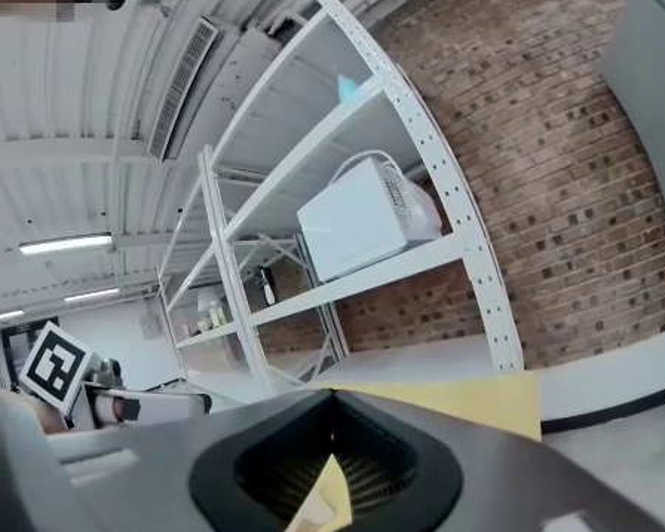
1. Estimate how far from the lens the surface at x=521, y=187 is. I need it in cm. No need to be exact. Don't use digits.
seventy-five centimetres
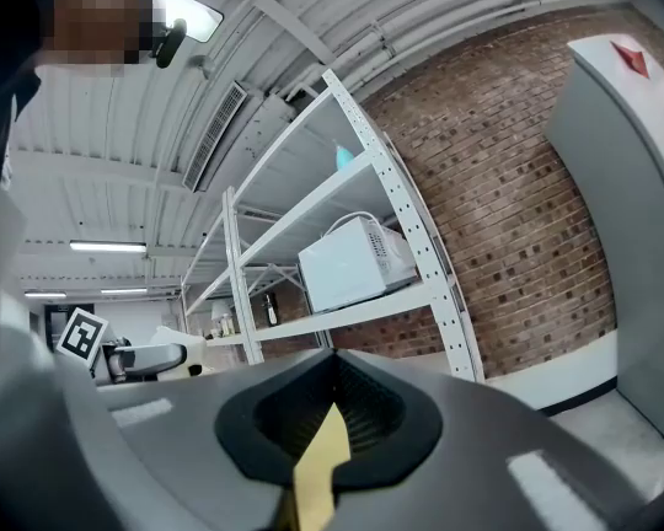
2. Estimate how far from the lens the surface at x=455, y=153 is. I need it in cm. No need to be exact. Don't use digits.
eighty-four centimetres
